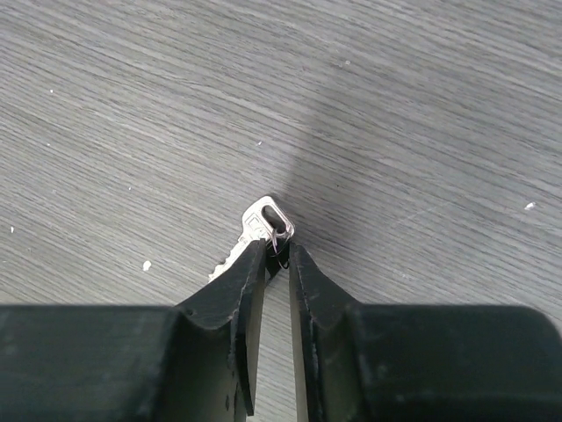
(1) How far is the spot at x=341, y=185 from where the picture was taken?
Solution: 0.149 m or so.
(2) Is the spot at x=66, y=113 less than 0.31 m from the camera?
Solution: yes
